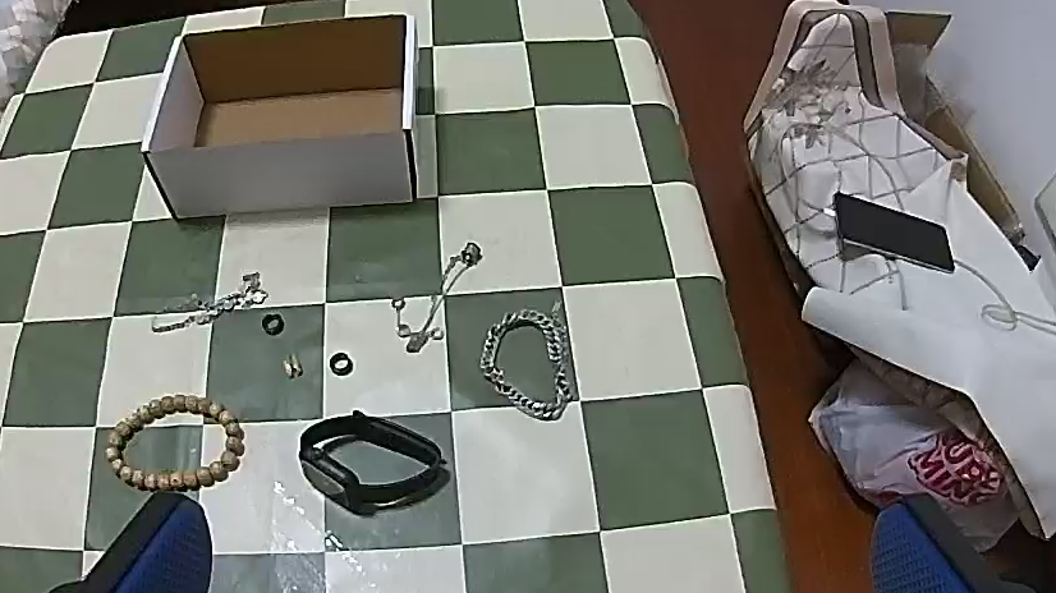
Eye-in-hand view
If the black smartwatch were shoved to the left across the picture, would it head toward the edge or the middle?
the edge
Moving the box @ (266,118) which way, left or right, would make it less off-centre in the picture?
right
